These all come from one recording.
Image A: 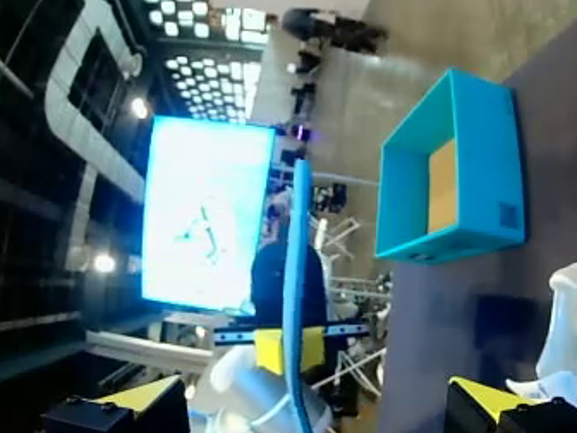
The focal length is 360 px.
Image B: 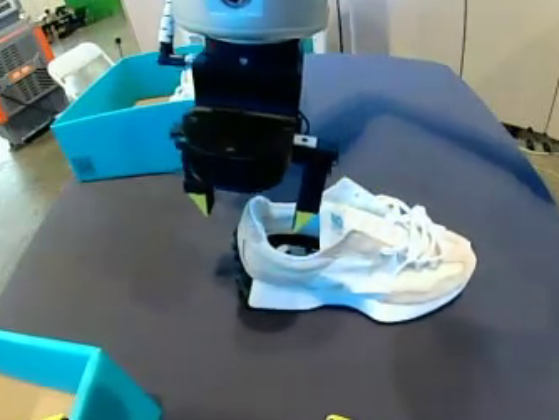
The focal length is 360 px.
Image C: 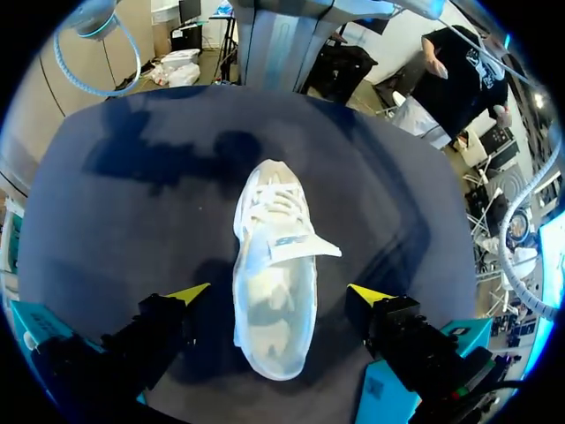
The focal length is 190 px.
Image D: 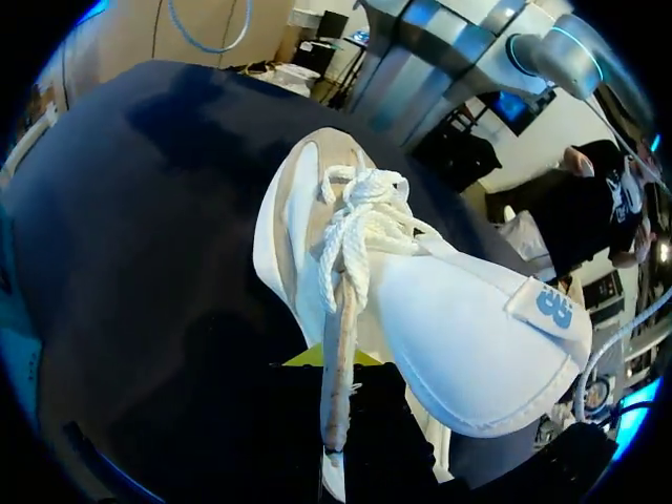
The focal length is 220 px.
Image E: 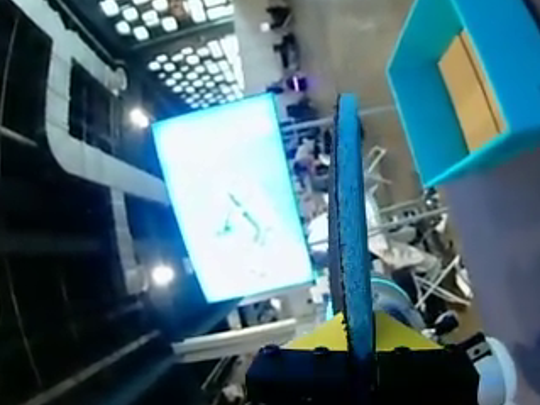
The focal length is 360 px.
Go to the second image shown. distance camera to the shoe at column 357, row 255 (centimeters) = 34
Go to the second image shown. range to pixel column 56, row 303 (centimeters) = 41
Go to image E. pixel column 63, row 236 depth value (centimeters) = 518
